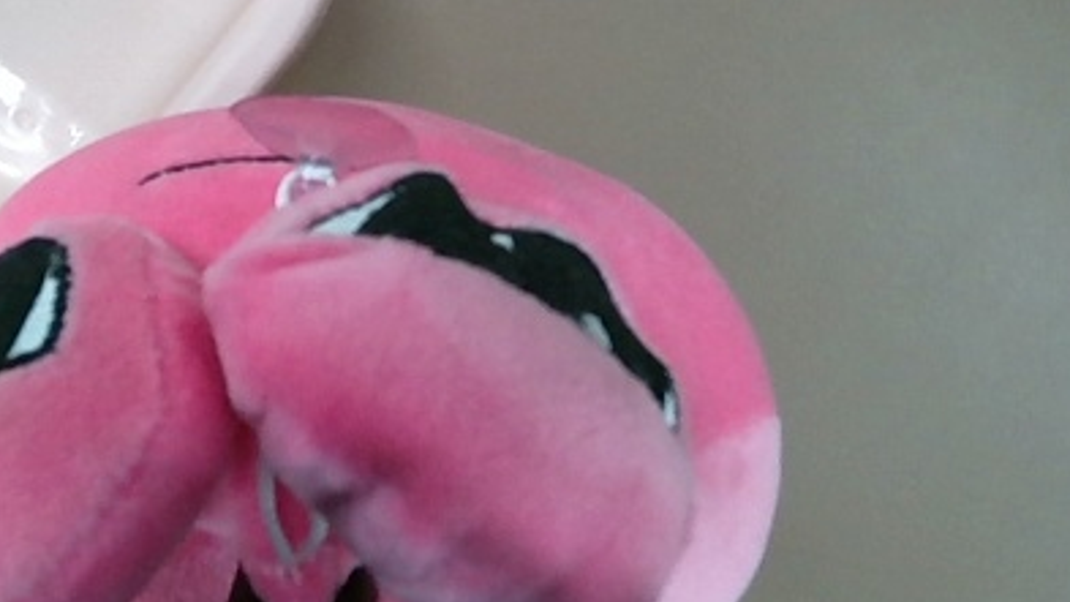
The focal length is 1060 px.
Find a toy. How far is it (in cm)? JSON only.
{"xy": [281, 339], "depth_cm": 10.9}
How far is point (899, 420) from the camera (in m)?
0.488
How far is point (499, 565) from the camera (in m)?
0.099
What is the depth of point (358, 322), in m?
0.109
